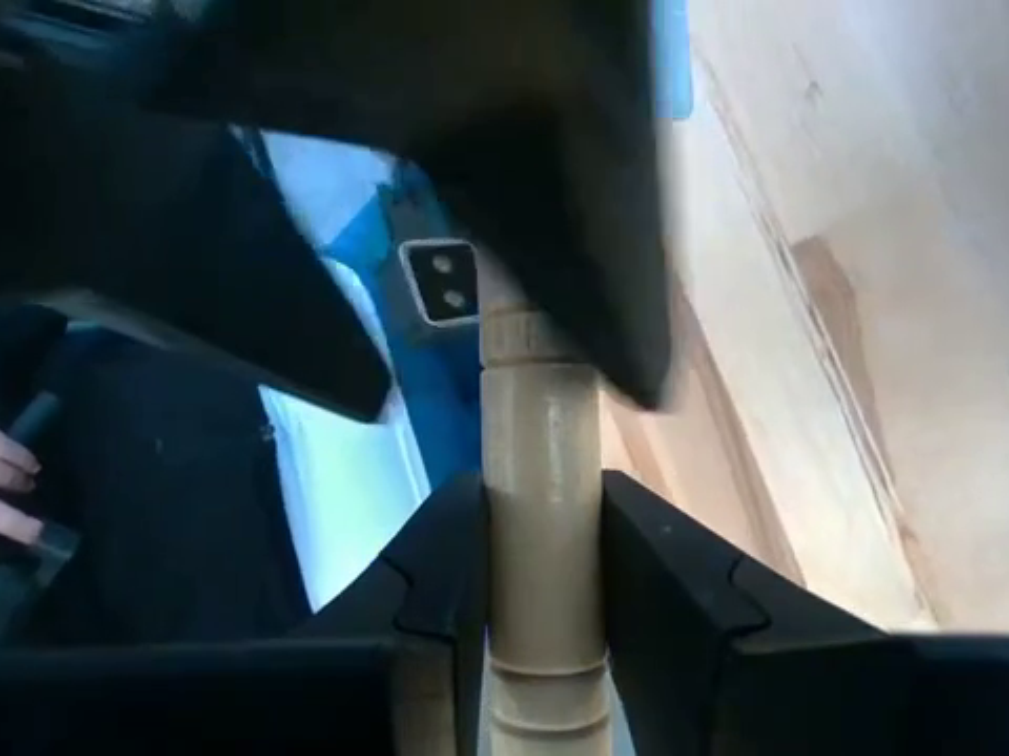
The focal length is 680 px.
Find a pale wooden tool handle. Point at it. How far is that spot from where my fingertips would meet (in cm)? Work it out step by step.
Where the fingertips would meet: at (548, 494), depth ~ 10.9 cm
Pale wooden tool handle: at (539, 385), depth ~ 9.1 cm
Forward = object depth - fingertip depth = 9.1 - 10.9 = -1.8 cm
Right of the fingertips ~ -0.3 cm
Down from the fingertips ~ -1.8 cm
Distance = sqrt(forward**2 + right**2 + down**2) = sqrt((-1.8)**2 + (-0.3)**2 + (-1.8)**2) = 2.6 cm
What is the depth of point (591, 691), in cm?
8.8
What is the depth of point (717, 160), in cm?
25.6
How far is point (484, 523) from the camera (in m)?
0.09
